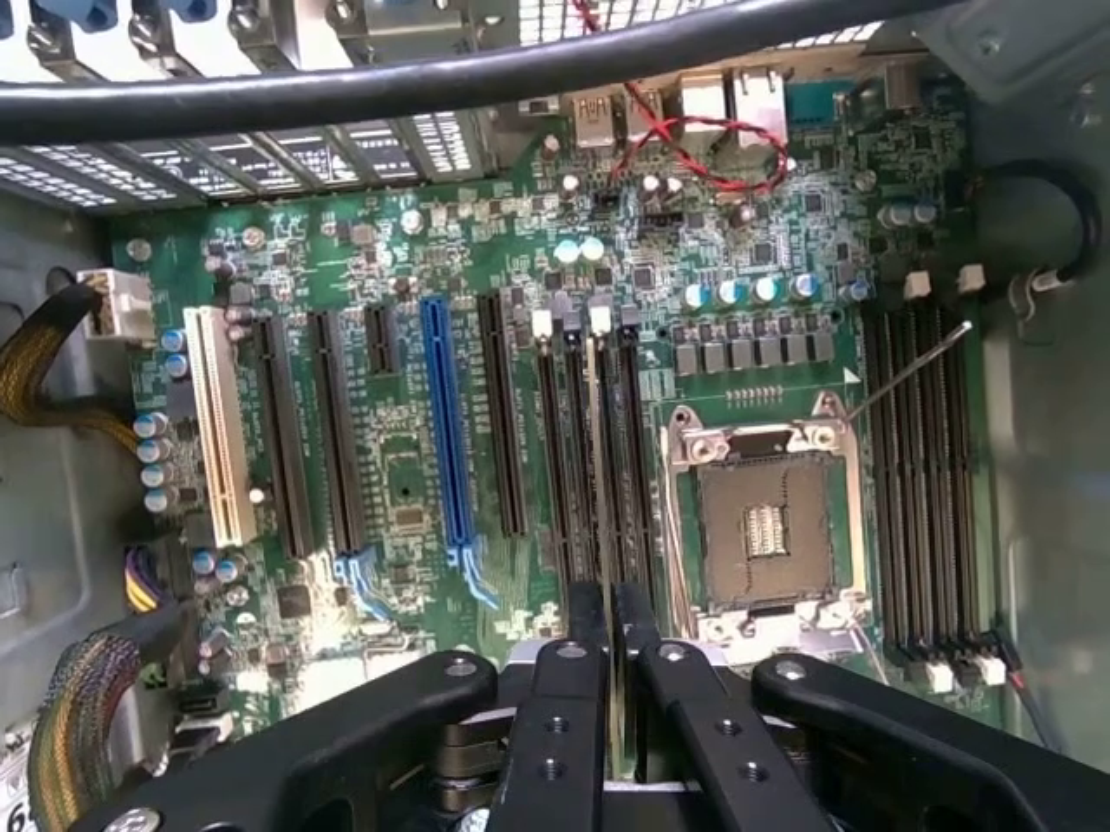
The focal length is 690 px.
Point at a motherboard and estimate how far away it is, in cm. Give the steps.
Position in the image: (434, 406)
Edges: (141, 437), (980, 399)
Apparent span = √((980 − 141)² + (437 − 399)²) = 840 px
Real span ≈ 31.8 cm
Distance from the camera = focal length × real span / apparent span = 690 × 31.8 / 840 = 26.1 cm
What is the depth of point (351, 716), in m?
0.09
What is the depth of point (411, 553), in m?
0.26
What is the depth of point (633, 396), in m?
0.26
